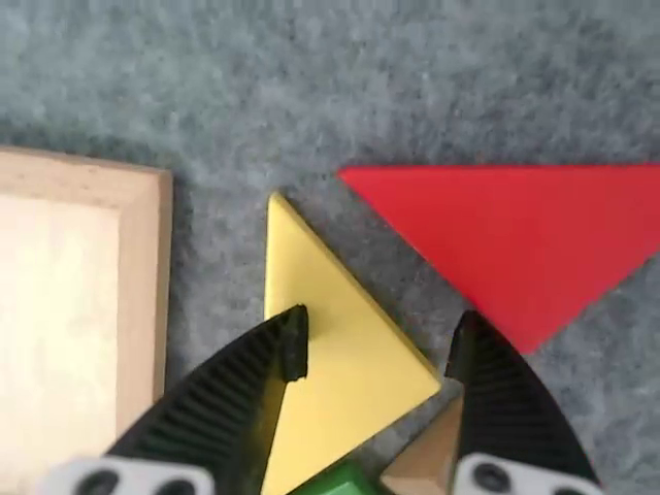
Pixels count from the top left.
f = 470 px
[request] distance from camera to pixel column 203, row 45? Answer in meters. Format: JSON
[reply] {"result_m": 0.106}
[request] Figure out whether pixel column 47, row 351 or pixel column 149, row 37 is nearer the camera. Format: JSON
[reply] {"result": "pixel column 149, row 37"}
[request] Answer this for the image: pixel column 407, row 439 closer to the camera than pixel column 548, row 268? Format: JSON
[reply] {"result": false}
[request] Along the viewing direction, how far away is pixel column 232, row 325? Answer in meters. Format: JSON
[reply] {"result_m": 0.125}
[request] please estimate depth for pixel column 19, row 149
Answer in meters. Format: JSON
[reply] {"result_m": 0.109}
[request] Please estimate how far pixel column 232, row 325 lies from pixel column 203, row 45. Answer in meters. Format: JSON
[reply] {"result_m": 0.069}
